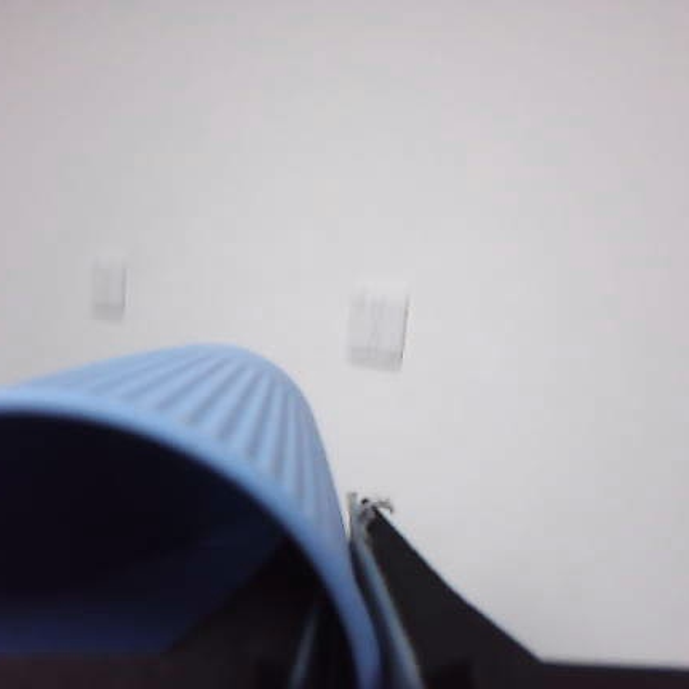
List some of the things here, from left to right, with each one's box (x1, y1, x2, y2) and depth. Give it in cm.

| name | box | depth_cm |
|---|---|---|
| white light switch | [91, 262, 126, 320] | 111.1 |
| white light switch | [348, 283, 409, 371] | 95.7 |

